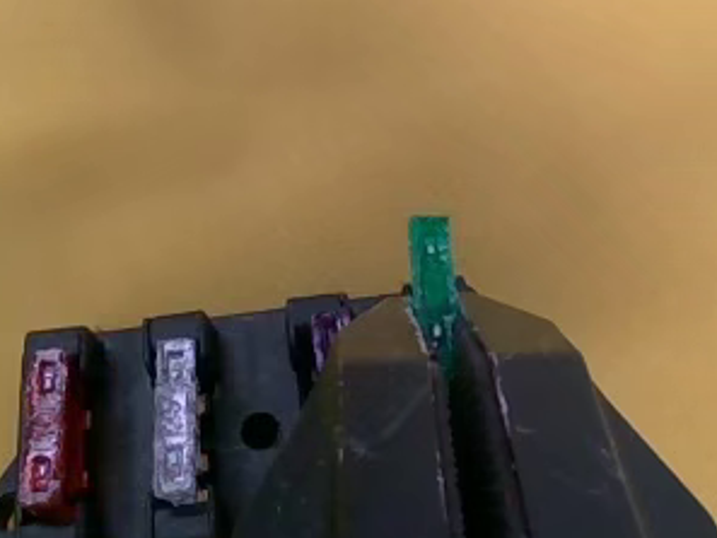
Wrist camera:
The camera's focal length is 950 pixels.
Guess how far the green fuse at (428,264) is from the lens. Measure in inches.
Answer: roughly 4.2 inches
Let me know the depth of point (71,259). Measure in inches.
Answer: roughly 6.0 inches
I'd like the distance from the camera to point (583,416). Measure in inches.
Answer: roughly 2.8 inches
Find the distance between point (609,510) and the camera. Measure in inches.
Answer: roughly 2.5 inches
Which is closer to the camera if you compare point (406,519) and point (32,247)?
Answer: point (406,519)
